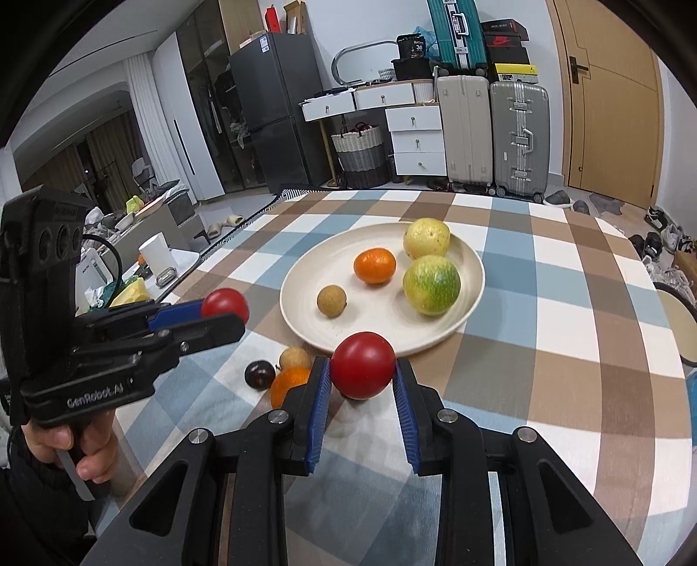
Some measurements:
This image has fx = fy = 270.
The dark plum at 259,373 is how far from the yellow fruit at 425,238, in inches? approx. 8.1 in
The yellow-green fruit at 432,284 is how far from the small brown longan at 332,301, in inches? approx. 3.7 in
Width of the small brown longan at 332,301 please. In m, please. approx. 0.029 m
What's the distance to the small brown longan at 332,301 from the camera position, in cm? approx. 24.9 cm
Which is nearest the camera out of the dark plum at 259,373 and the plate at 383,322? the dark plum
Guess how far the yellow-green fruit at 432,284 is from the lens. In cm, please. approx. 20.9 cm
